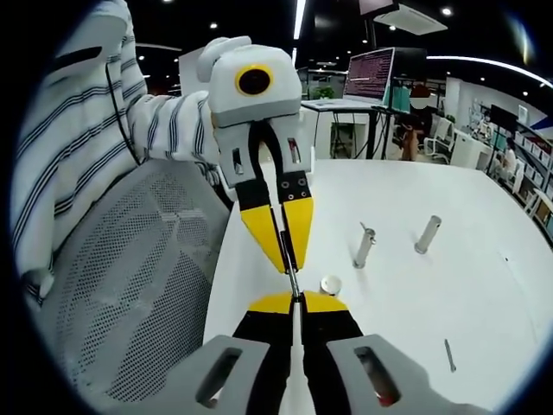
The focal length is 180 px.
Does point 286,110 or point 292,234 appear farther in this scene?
point 286,110

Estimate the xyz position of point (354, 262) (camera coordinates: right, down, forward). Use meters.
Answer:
(0.093, 0.072, 0.241)

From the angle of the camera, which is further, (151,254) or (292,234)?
(151,254)

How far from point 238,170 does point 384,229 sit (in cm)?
26.6

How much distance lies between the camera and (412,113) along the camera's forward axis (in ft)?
4.671

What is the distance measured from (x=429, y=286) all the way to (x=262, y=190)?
0.257 m

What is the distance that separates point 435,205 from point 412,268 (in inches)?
8.91

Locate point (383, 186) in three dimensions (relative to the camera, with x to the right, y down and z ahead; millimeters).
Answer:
(231, -61, 404)

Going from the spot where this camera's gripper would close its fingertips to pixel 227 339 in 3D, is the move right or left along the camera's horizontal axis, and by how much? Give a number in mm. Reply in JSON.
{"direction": "left", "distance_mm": 28}

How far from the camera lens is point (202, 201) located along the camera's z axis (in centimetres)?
29.8

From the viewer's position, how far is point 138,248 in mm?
166

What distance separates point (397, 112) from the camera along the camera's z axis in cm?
134.6

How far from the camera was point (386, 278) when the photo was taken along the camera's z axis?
21.2 centimetres

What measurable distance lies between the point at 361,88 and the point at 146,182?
0.777 metres

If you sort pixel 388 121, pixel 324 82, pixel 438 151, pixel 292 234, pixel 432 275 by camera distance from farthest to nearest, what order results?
pixel 324 82, pixel 438 151, pixel 388 121, pixel 432 275, pixel 292 234

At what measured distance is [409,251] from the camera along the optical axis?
0.244 metres

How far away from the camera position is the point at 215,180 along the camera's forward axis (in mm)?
795

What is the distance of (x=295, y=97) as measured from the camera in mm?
126

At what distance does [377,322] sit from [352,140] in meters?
2.242

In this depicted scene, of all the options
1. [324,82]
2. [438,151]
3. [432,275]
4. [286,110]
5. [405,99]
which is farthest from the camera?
[324,82]

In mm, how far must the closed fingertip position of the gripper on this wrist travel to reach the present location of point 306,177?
86

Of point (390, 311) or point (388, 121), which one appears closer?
point (390, 311)

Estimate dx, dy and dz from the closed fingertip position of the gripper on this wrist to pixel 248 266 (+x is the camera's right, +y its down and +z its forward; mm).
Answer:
(-61, 16, 119)

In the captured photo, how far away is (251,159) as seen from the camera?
0.442 ft

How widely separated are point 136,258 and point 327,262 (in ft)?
0.829

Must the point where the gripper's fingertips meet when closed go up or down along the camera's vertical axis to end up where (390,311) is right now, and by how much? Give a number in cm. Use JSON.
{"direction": "down", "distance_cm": 6.0}

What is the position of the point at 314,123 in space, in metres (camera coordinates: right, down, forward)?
(0.261, -0.881, 1.673)
